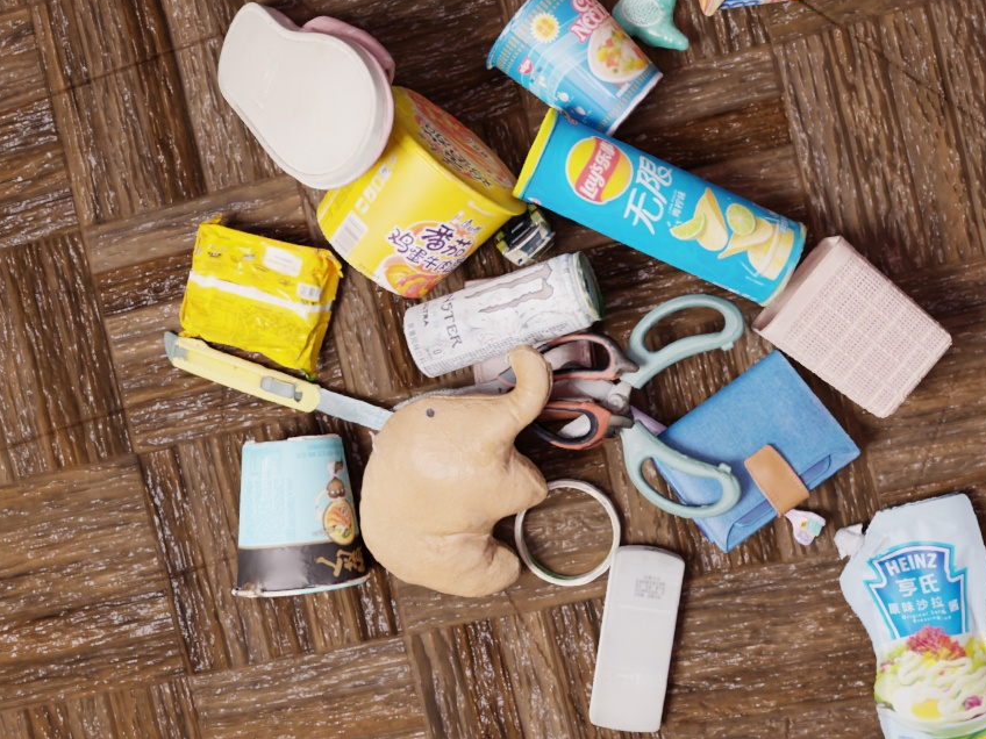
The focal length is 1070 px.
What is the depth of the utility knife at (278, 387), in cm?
89.7
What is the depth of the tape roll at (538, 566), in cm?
86.7
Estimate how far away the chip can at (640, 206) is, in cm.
79.7
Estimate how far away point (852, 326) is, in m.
0.748
